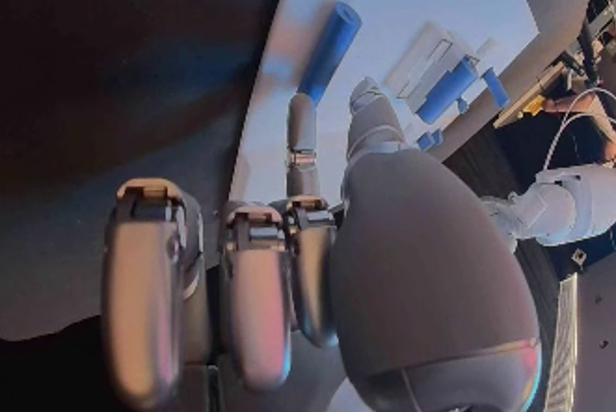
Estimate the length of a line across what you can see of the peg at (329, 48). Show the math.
Real span ≈ 4.2 cm
Opposite edges: (307, 94), (350, 7)
Span in pixels = sqrt((350 - 307)^2 + (94 - 7)^2) = 97 px
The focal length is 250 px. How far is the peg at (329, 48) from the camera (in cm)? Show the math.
Depth = focal length * real span / span in pixels = 250 * 4.2 / 97 = 10.8 cm
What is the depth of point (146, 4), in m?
0.062
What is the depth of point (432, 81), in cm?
19.3
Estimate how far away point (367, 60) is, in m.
0.155
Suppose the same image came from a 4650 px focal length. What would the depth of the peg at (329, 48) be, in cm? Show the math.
Depth = focal length * real span / span in pixels = 4650 * 4.2 / 97 = 201.3 cm
